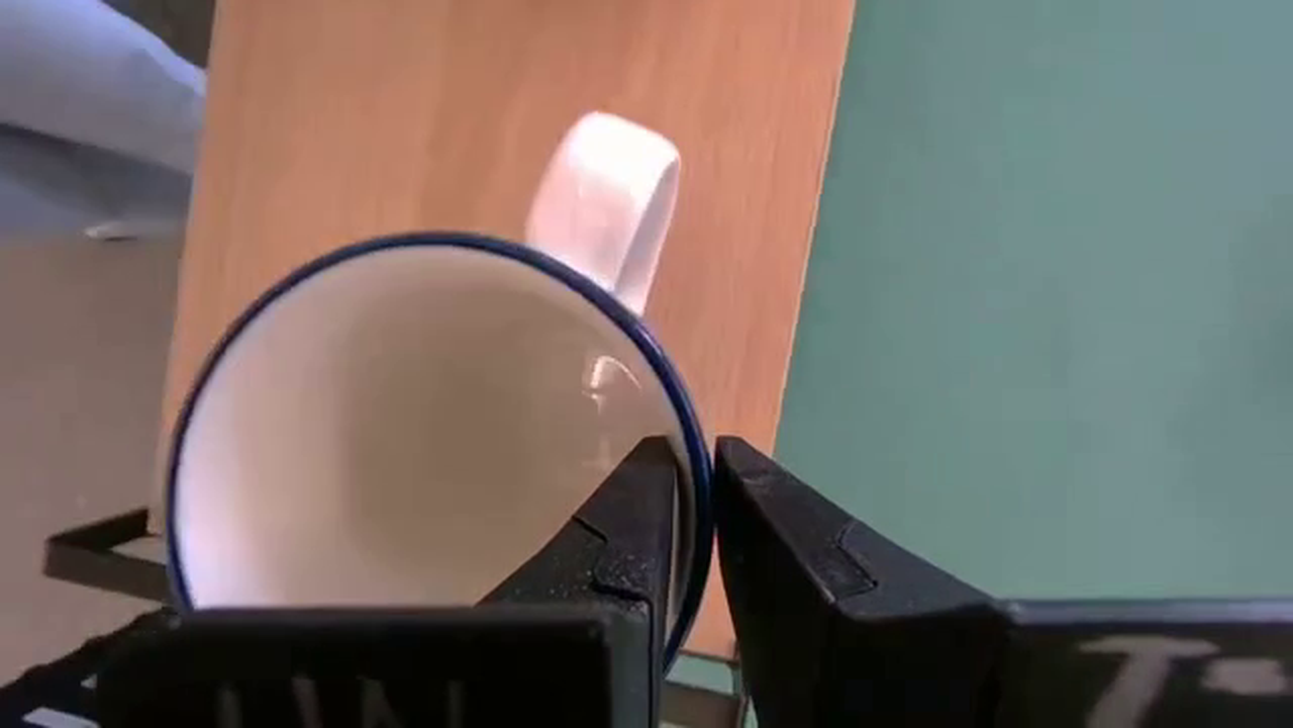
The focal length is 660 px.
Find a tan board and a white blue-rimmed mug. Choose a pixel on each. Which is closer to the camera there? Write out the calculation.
Tan board: at (392, 104), depth: about 19.9 cm
White blue-rimmed mug: at (433, 387), depth: about 11.9 cm
Comparison: 11.9 < 19.9
Closer: white blue-rimmed mug
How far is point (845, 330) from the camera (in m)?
0.334
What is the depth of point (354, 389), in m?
0.116
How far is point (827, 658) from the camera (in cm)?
6.1
